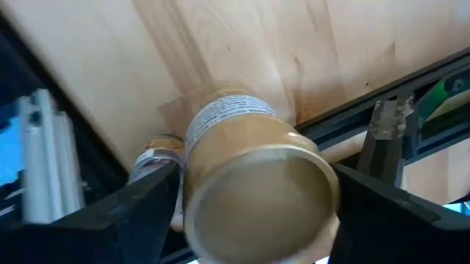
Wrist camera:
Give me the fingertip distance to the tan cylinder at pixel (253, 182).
3.0 centimetres.
